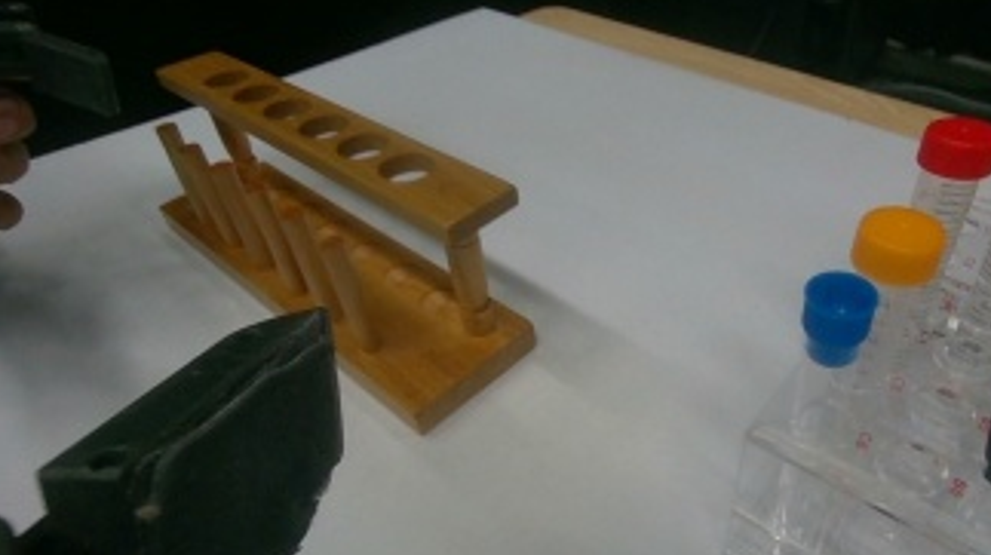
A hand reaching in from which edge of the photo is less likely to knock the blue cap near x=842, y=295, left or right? left
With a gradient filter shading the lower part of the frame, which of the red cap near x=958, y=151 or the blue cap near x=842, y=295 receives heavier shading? the blue cap
